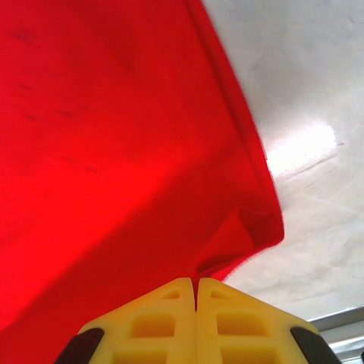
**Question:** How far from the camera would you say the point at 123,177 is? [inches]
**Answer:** 5.5 inches

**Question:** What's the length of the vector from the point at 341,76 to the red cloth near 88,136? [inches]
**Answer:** 4.2 inches

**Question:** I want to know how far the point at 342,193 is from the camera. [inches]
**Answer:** 5.2 inches

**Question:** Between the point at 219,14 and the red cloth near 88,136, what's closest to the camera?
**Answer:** the point at 219,14

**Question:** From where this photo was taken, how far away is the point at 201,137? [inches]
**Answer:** 4.9 inches

